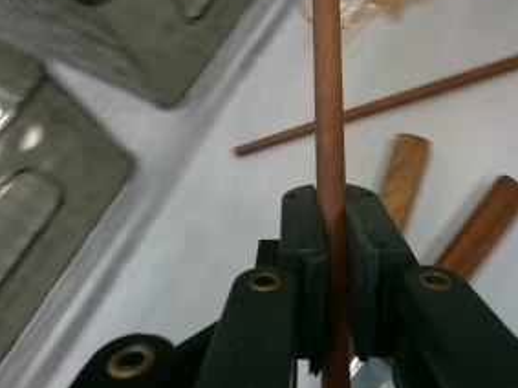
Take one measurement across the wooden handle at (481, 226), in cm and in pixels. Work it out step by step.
Actual size: about 1.4 cm
Edges: (470, 218), (498, 239)
Size in pixels = sqrt((498 - 470)^2 + (239 - 218)^2) = 35 px
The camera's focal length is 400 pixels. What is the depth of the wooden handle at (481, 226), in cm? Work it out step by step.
Depth = focal length * actual size / size in pixels = 400 * 1.4 / 35 = 16.0 cm
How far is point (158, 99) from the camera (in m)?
0.21
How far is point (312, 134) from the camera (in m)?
0.21
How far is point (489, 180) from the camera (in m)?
0.19
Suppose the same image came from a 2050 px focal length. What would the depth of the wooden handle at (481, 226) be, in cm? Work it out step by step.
Depth = focal length * actual size / size in pixels = 2050 * 1.4 / 35 = 82.0 cm
